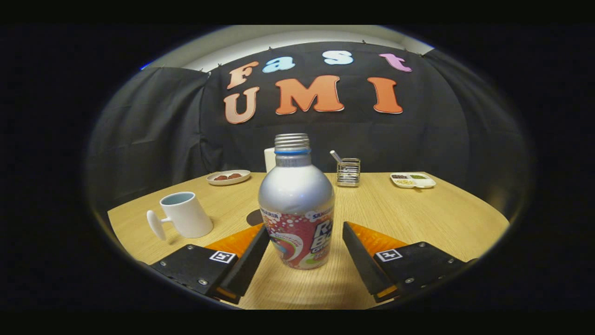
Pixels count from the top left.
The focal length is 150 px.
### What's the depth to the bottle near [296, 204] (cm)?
11.5 centimeters.

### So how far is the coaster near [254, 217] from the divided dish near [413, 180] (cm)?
54.2 centimeters.

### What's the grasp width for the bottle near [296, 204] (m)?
0.065 meters.

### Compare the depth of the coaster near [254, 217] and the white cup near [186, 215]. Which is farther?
The coaster.

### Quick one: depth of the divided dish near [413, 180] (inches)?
17.9 inches.

